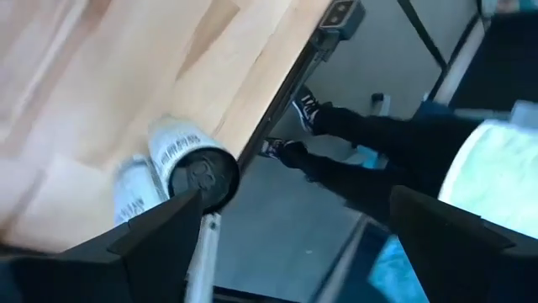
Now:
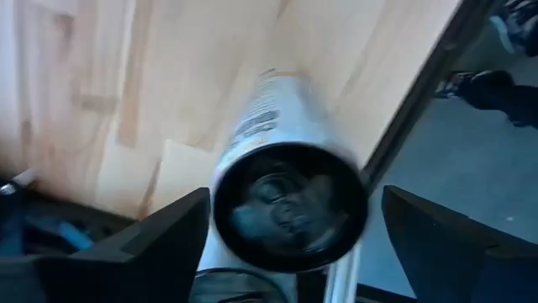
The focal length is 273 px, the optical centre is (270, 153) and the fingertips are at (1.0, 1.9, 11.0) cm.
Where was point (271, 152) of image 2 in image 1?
[199, 151]
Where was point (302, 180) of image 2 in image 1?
[212, 164]
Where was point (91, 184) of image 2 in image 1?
out of view
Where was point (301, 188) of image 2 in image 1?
[211, 167]
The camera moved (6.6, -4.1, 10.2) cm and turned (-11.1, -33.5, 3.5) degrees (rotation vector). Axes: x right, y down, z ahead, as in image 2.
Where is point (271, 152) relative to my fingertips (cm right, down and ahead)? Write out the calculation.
Match in image 1: (199, 151)
Lens distortion: small
Without the rotation = (199, 151) rotated by (11.1, 33.5, -3.5) degrees = (362, 95)
Parallax in x = 362 - 271 = 91 px
Pixels from centre = 362 - 270 = 92 px
Depth = (focal length × move right - pixels from centre × move ahead) / parallax = (273 × 6.6 - 92 × 10.2) / 91 = (1801.8 - 938.4) / 91 = 863.4 / 91 = 9.5 cm
Right of the camera = (x - centre x) × depth / focal length = (271 - 270) × 9.5 / 273 = 0.0 cm
Down from the camera = (y - centre y) × depth / focal length = (152 - 153) × 9.5 / 273 = 0.0 cm
Offset = (right, down, depth) - fingertips = (0.0, 0.0, 9.5) - (1.0, 1.9, 11.0) = (-1.0, -1.9, -1.5) cm
Is that point where the fingertips would close? no
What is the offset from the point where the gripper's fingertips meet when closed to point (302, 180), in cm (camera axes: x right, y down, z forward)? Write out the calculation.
Match in image 1: (212, 164)
Lens distortion: small
Without the rotation = (212, 164) rotated by (11.1, 33.5, -3.5) degrees = (377, 107)
Parallax in x = 377 - 302 = 75 px
Pixels from centre = 377 - 270 = 107 px
Depth = (focal length × move right - pixels from centre × move ahead) / parallax = (273 × 6.6 - 107 × 10.2) / 75 = (1801.8 - 1091.4) / 75 = 710.4 / 75 = 9.5 cm
Right of the camera = (x - centre x) × depth / focal length = (302 - 270) × 9.5 / 273 = 1.1 cm
Down from the camera = (y - centre y) × depth / focal length = (180 - 153) × 9.5 / 273 = 0.9 cm
Offset = (right, down, depth) - fingertips = (1.1, 0.9, 9.5) - (1.0, 1.9, 11.0) = (0.1, -1.0, -1.5) cm
Is that point where the fingertips would close? maybe
